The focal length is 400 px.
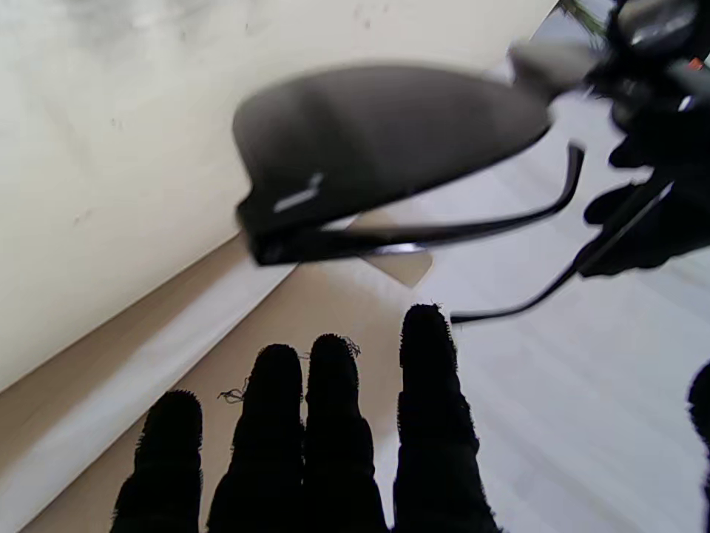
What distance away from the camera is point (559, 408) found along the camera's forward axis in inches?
19.75

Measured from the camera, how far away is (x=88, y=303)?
13.19 inches

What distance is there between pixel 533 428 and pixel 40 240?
52.2cm

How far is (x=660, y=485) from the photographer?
0.465 meters

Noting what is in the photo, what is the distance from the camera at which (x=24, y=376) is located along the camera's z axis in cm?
35.5

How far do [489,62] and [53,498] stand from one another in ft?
2.644

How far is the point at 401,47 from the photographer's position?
40.8 cm

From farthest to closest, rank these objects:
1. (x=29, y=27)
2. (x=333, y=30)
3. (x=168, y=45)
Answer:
(x=333, y=30), (x=168, y=45), (x=29, y=27)

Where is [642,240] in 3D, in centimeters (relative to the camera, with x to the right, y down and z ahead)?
(10.3, -0.9, 14.4)

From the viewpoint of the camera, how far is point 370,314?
48.4cm

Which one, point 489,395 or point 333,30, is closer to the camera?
point 333,30

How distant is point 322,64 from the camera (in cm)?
32.5

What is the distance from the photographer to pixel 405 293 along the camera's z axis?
50.7 centimetres

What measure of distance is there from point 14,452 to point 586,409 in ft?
1.995

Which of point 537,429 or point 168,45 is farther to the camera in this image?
point 537,429

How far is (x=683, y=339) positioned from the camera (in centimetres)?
54.6

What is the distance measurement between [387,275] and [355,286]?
0.047 meters

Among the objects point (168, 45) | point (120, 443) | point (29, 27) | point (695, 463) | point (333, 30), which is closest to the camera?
point (29, 27)

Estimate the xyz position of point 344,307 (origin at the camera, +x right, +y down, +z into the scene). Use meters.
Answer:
(-0.013, 0.049, 0.481)

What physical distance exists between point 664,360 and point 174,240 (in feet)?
2.030

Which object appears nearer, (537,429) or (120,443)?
(120,443)

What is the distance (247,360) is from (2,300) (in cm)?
22.5

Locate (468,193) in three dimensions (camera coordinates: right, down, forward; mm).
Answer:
(175, -113, 621)
